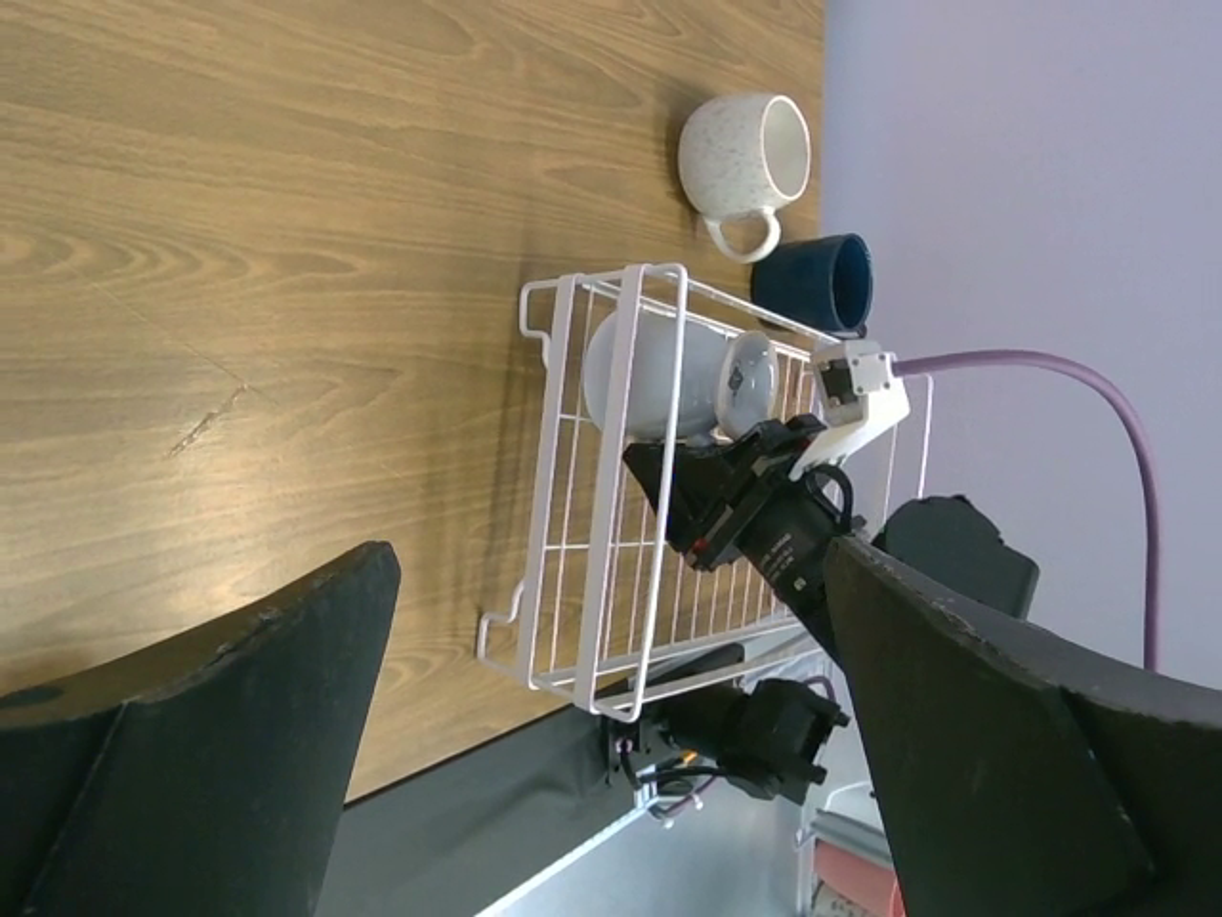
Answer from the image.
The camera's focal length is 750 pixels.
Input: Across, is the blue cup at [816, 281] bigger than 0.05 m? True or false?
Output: true
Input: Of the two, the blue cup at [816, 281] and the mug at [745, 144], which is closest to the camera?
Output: the mug
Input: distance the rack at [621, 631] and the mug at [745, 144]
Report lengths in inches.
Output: 15.3 in
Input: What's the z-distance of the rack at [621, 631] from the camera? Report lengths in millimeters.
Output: 605 mm
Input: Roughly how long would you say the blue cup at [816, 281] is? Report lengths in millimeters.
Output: 116 mm
